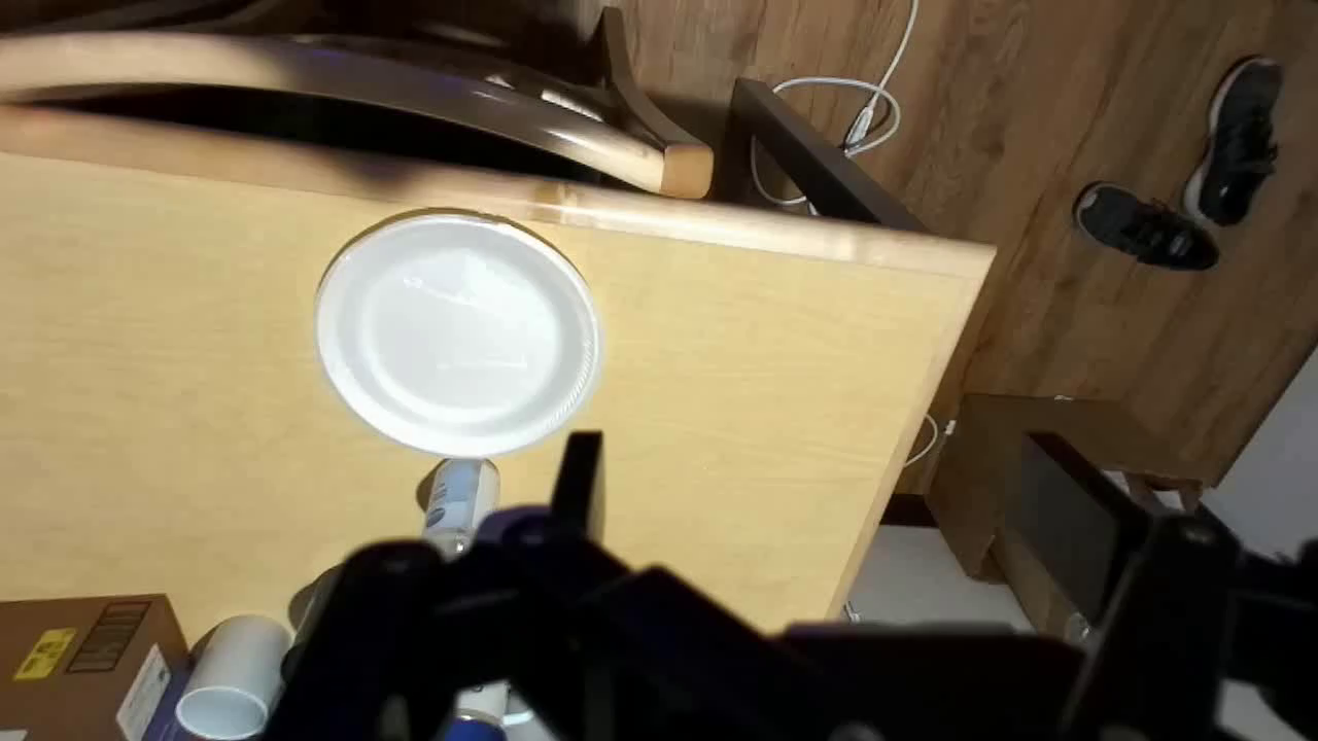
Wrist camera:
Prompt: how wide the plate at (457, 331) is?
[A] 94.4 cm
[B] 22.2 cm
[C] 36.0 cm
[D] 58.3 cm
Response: B

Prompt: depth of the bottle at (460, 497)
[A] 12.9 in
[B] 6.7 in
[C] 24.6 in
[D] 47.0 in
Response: C

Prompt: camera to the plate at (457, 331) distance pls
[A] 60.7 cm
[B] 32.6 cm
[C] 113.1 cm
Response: A

